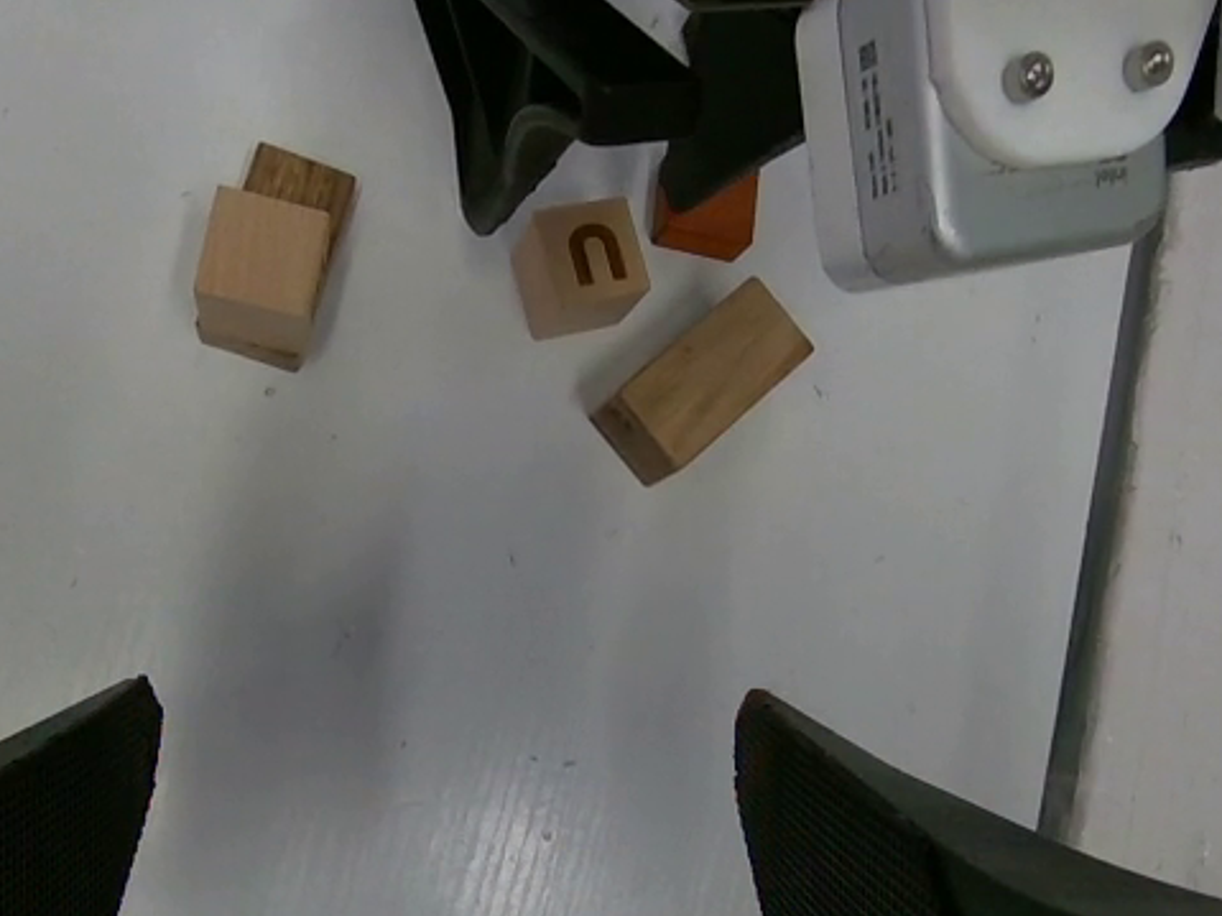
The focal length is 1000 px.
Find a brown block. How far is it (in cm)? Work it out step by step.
Location: (730, 361)
Edge pixels: (619, 456), (784, 314)
Apparent size = √((784 − 619)² + (456 − 314)²) = 218 px
True size ≈ 6.4 cm
Depth = focal length × true size ÷ apparent size = 1000 × 6.4 ÷ 218 = 29.4 cm
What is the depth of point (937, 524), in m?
0.336
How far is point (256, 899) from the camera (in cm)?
28.0
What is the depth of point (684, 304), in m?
0.325
